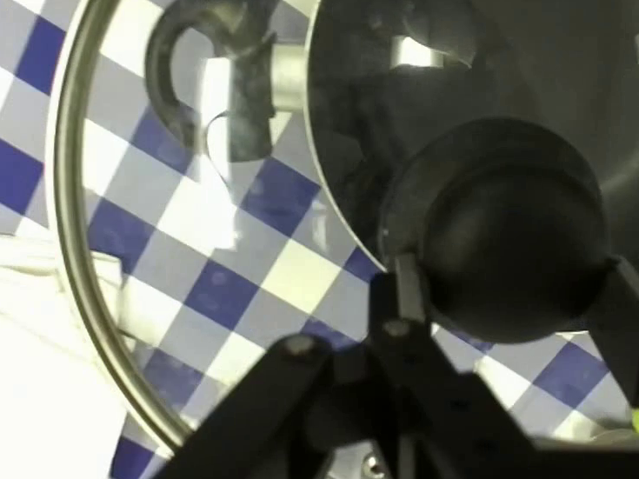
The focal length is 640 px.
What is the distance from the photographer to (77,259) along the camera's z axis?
0.201 metres

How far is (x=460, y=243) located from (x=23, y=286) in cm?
40.5

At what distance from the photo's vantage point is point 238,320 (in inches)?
18.29

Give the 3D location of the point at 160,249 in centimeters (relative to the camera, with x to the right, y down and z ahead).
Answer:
(-10.8, 0.6, 45.3)

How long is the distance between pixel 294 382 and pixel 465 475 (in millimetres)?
36

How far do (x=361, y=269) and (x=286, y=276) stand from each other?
0.173 feet

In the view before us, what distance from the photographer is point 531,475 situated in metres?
0.081

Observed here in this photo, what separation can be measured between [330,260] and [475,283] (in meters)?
0.290

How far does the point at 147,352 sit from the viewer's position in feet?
1.592

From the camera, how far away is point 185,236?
447mm

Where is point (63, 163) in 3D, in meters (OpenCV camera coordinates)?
(-0.074, -0.022, 0.194)

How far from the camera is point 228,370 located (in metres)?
0.481

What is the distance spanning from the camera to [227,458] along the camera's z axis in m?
0.094

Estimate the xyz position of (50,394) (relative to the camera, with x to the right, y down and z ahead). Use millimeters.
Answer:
(-198, 115, 501)

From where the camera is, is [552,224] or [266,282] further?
[266,282]

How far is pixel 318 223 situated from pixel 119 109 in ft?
0.478

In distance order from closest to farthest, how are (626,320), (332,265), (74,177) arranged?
(626,320)
(74,177)
(332,265)

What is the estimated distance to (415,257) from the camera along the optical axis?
6.22 inches

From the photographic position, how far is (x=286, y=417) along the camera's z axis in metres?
0.101

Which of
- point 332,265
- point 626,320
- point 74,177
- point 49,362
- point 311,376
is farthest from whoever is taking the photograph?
point 49,362

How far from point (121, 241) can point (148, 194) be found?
1.61 inches

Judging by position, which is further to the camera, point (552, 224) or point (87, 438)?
point (87, 438)

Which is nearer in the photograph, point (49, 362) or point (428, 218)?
point (428, 218)
